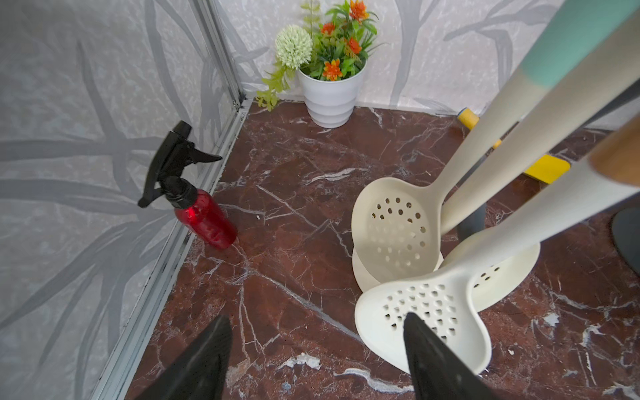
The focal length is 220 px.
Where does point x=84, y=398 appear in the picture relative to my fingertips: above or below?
In the picture, point x=84, y=398 is below the fingertips.
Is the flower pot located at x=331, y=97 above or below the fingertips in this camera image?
The flower pot located at x=331, y=97 appears above the fingertips in the camera image.
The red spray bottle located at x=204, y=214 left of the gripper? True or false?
true
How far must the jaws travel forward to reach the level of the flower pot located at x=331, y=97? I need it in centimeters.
37.4 cm forward.
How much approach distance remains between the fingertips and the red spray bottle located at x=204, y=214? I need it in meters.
0.192 m more.
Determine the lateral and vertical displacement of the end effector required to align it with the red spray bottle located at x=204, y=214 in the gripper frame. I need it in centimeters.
Move the gripper 14.9 cm left and 6.2 cm down.
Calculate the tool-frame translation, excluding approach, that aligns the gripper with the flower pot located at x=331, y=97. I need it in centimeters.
The sideways and vertical offset from the gripper's axis to the flower pot located at x=331, y=97 is 2.3 cm right and 5.8 cm up.
